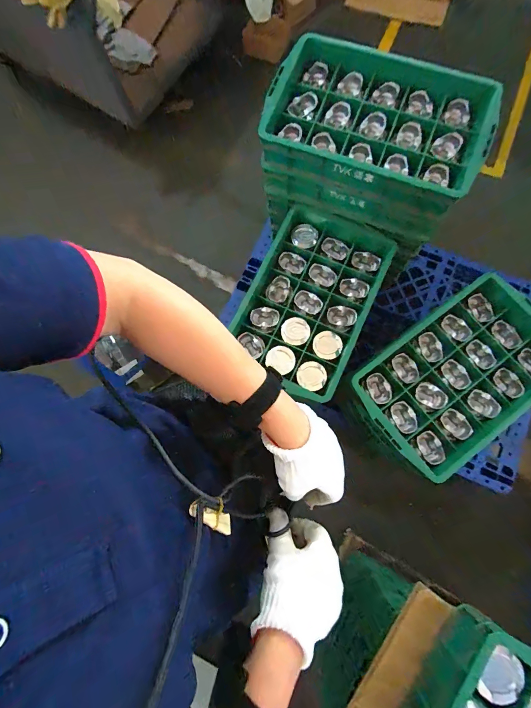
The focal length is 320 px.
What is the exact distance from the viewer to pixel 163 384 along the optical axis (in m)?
0.38

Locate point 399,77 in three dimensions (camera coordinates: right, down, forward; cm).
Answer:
(33.5, -69.2, 80.5)

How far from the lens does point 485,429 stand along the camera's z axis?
0.78 metres

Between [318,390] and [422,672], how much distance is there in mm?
551

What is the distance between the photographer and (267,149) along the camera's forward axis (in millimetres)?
793

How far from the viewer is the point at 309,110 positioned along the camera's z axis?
2.717 ft

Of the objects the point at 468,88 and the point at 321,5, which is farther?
the point at 321,5

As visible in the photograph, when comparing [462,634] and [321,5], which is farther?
[321,5]

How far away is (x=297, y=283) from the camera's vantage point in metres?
0.90

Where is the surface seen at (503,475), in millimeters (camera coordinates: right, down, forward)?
(797, 407, 1078)

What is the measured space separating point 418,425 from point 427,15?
2170 mm

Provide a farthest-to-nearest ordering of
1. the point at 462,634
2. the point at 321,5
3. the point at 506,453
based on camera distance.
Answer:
1. the point at 321,5
2. the point at 506,453
3. the point at 462,634

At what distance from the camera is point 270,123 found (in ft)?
2.63

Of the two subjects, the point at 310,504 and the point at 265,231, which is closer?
the point at 310,504

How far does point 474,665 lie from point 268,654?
427 millimetres

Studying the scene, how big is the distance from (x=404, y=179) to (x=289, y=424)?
0.71 metres

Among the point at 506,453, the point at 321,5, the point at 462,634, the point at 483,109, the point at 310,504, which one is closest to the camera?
the point at 310,504

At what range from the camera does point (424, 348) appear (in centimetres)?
86.8

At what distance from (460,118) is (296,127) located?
1.322 ft

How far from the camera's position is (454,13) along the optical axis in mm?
1643

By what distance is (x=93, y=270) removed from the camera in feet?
0.79

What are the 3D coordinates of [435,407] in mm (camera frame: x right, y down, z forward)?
(441, 140, 835)

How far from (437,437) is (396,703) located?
0.51m
